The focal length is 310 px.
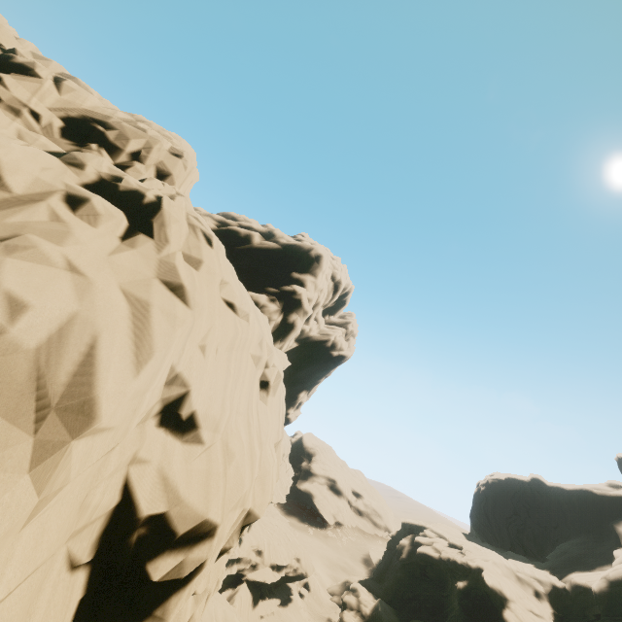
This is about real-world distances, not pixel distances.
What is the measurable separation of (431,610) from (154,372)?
49.1 meters

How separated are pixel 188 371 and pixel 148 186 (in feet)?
32.7

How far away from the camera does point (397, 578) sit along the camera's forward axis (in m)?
41.8

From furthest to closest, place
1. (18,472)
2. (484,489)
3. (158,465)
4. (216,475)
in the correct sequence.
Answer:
(484,489) > (216,475) > (158,465) > (18,472)

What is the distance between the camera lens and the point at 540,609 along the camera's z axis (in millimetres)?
31141

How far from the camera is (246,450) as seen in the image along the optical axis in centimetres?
1090

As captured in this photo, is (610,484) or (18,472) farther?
(610,484)

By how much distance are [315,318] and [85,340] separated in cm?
3435

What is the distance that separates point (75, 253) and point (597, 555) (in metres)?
58.7

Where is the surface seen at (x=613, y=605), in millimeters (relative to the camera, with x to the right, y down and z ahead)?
(28640, 27905, 29422)

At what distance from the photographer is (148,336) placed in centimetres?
720

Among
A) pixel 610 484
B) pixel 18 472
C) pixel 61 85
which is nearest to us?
pixel 18 472

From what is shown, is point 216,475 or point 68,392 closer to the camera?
point 68,392

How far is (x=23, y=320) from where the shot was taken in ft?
18.8

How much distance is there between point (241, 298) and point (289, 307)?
18253 mm

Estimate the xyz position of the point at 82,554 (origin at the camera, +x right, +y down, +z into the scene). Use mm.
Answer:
(-4758, 5061, 6465)

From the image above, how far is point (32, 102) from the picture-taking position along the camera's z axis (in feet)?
48.2

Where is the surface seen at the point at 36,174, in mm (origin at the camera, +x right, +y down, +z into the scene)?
(-8145, -4051, 9227)

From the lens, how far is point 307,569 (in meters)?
50.2

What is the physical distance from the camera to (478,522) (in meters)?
56.8

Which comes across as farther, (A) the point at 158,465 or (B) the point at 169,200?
(B) the point at 169,200

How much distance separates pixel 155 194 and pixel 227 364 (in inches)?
297

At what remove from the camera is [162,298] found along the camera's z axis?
8.41 m
